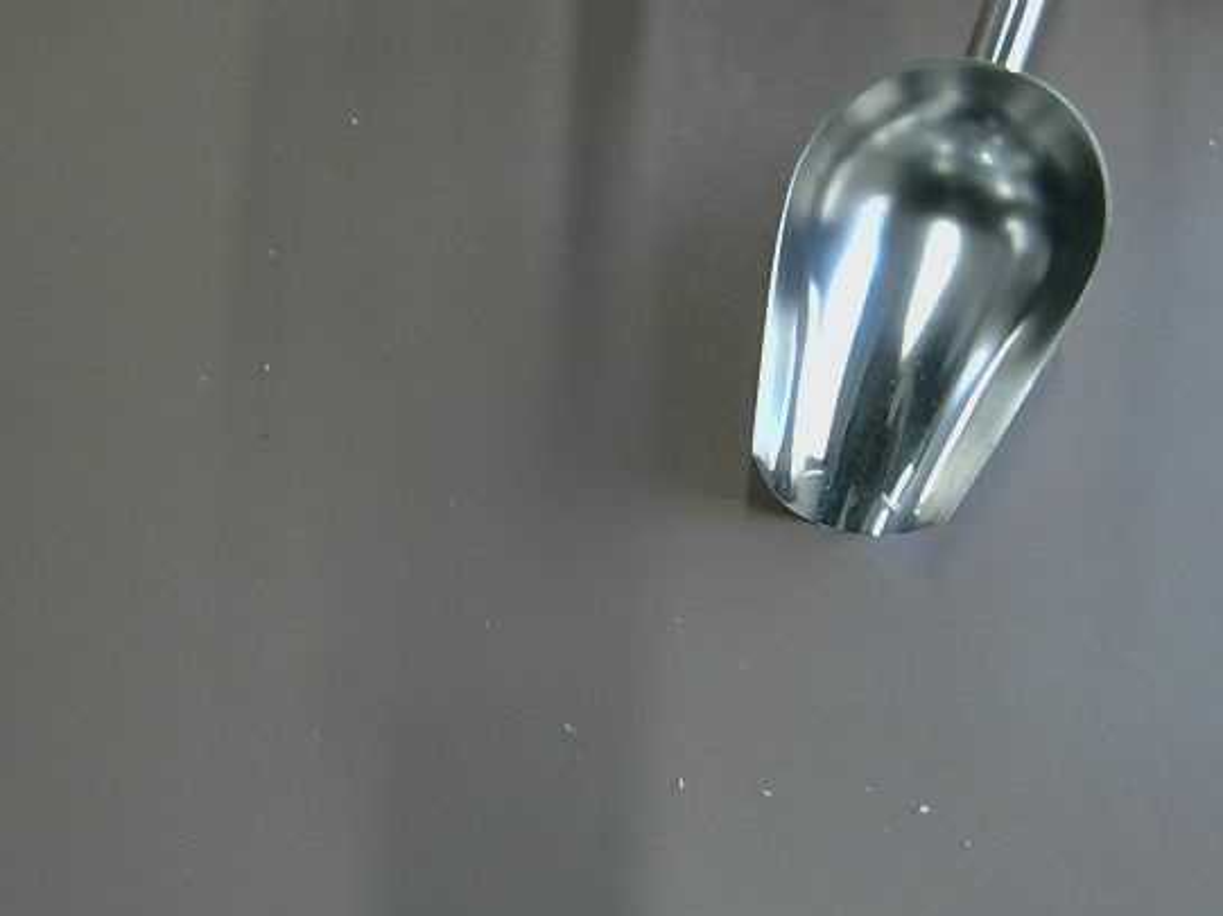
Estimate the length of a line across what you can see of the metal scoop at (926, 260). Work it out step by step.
Physical size ≈ 9.4 cm
Edge pixels: (790, 192), (1061, 327)
Apparent size = sqrt((1061 - 790)^2 + (327 - 192)^2) = 303 px
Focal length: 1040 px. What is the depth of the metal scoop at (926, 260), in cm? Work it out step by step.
Distance = focal length * physical size / apparent size = 1040 * 9.4 / 303 = 32.3 cm
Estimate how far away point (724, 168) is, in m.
0.367
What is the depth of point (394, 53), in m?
0.380
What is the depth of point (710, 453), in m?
0.361
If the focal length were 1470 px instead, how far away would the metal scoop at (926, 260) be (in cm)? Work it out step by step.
Distance = focal length * physical size / apparent size = 1470 * 9.4 / 303 = 45.6 cm
